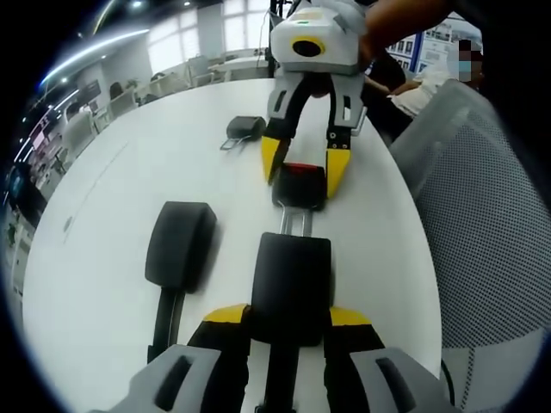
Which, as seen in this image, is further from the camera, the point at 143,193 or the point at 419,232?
the point at 143,193

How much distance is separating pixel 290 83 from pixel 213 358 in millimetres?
228

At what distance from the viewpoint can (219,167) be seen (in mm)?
214

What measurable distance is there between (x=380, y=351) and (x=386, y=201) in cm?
16.7

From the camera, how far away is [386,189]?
0.193 meters

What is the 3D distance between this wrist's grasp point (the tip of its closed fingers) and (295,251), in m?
0.039

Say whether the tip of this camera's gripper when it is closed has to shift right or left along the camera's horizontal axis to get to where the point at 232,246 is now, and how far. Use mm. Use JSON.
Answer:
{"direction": "left", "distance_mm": 48}

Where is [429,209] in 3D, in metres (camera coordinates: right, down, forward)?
(0.176, -0.013, 0.168)

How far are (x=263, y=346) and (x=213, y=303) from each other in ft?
0.164

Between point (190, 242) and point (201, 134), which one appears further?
point (201, 134)

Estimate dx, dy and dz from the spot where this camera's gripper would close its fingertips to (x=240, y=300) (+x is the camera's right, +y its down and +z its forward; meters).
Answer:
(-0.036, 0.002, 0.010)

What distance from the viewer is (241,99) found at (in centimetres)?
37.9

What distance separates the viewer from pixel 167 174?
21.3 centimetres

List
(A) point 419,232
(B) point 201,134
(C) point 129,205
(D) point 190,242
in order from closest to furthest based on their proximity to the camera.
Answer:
(D) point 190,242
(A) point 419,232
(C) point 129,205
(B) point 201,134

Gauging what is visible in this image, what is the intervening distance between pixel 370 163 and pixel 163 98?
2.965 feet

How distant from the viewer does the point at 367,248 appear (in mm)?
151

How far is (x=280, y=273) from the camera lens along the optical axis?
10.5 centimetres

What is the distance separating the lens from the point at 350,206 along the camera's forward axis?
0.178 metres

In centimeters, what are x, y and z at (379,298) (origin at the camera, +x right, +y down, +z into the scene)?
(7.8, 6.4, 12.4)

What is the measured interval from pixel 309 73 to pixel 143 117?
2.044ft

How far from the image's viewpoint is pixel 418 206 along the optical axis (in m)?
0.185

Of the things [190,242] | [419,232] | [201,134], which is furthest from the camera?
[201,134]

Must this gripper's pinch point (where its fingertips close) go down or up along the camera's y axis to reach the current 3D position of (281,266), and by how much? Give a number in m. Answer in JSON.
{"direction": "up", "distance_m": 0.031}

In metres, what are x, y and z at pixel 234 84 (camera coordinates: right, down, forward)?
(-0.176, -0.489, 0.507)

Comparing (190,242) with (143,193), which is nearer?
(190,242)

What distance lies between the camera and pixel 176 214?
5.27 inches

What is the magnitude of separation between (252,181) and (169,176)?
124mm
